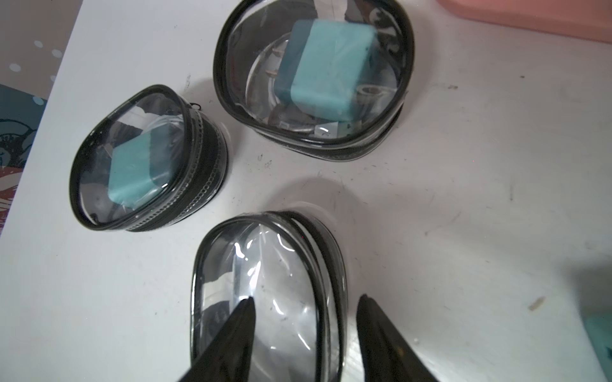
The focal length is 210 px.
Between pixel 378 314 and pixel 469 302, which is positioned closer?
pixel 378 314

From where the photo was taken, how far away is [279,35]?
0.391 ft

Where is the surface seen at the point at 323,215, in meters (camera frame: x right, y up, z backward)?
(0.011, -0.016, -0.131)

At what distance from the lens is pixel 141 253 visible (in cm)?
17.3

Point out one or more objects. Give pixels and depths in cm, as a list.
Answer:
- packed plug (133, 179): 13.1 cm

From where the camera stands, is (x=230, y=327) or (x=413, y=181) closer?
(x=230, y=327)

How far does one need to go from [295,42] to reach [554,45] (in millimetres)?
127

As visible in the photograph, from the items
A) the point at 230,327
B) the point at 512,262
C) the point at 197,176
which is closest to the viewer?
the point at 230,327

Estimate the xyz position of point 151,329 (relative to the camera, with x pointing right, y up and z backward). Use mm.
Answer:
(-116, -101, -162)

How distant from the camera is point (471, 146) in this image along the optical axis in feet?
0.36

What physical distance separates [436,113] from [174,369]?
23.2cm

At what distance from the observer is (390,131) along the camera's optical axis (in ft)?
0.41

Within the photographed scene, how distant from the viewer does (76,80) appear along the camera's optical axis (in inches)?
8.76

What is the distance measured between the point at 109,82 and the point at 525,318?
0.34 m

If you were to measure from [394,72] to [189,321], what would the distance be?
0.19 metres

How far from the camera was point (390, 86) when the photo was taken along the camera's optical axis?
100 mm

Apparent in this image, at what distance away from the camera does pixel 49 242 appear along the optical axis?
0.21 meters

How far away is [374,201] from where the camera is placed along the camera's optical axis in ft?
0.40
